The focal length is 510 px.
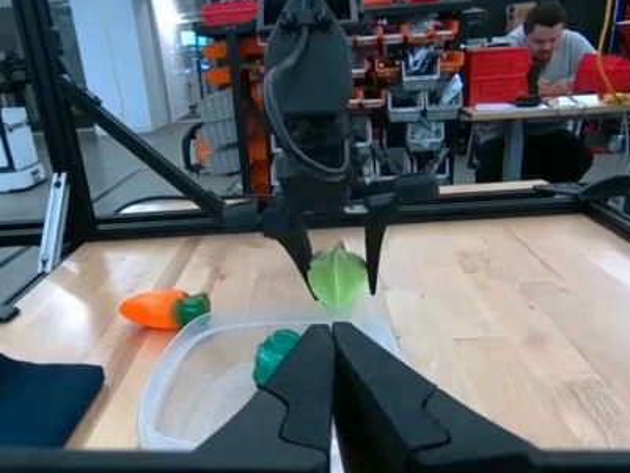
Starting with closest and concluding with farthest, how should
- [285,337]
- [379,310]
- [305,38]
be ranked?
[305,38] → [285,337] → [379,310]

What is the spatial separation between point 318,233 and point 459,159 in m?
2.424

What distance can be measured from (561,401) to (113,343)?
0.395 meters

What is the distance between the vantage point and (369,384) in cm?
7.4

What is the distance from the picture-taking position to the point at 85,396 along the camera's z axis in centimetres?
38.9

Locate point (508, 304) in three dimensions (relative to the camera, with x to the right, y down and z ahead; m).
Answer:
(0.196, 0.070, 0.530)

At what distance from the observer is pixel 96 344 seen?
18.99 inches

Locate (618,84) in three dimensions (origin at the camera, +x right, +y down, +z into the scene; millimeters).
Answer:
(1522, -766, 2689)

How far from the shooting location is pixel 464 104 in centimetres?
277.2

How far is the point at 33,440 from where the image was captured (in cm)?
33.6

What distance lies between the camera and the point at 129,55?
488.0cm

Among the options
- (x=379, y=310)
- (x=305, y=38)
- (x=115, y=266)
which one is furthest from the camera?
(x=115, y=266)

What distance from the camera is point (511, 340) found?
18.34 inches

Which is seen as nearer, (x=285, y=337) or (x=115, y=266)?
(x=285, y=337)

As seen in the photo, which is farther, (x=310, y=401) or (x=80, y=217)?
(x=80, y=217)

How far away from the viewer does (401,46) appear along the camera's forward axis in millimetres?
2466

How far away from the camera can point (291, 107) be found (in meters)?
0.361

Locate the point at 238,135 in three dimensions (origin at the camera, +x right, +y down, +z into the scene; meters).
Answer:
(-0.455, -0.586, 2.967)

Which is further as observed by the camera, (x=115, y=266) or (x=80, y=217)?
(x=80, y=217)

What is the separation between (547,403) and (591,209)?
48.7 cm

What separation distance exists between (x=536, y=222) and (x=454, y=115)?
6.683 ft

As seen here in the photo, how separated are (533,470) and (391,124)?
281.3cm

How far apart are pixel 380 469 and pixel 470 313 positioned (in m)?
0.470
